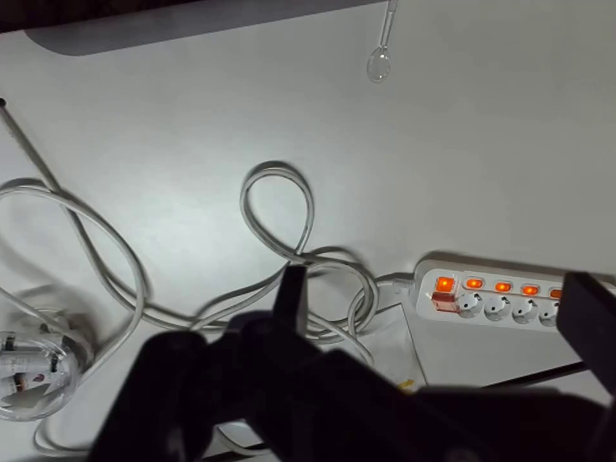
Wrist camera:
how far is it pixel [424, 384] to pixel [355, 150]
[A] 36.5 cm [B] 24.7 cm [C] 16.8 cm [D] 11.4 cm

A

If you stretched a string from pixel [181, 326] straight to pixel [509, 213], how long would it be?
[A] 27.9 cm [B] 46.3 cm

B

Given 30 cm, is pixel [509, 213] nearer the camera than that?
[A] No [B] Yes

A

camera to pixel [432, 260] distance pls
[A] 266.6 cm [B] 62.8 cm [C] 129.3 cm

B

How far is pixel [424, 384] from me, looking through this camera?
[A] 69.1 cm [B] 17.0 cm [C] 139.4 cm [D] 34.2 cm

A

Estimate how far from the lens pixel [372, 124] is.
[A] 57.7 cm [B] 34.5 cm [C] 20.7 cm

A

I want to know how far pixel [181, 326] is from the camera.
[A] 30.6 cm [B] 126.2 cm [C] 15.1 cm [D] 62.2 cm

D

